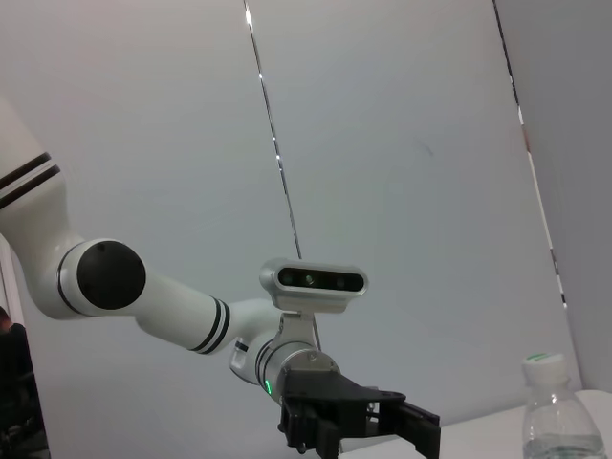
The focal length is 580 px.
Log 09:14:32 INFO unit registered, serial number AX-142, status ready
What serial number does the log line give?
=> The log line gives the serial number AX-142.
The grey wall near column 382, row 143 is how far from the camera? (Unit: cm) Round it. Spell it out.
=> Ninety-one centimetres
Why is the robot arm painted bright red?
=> The robot arm isn't red; it is white with black bands.
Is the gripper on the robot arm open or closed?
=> It looks open.
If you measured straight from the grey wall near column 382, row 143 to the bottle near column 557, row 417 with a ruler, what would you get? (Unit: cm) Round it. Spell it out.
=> Fifty-five centimetres
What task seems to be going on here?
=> A robot arm seems to be getting ready to pick up a clear plastic bottle.
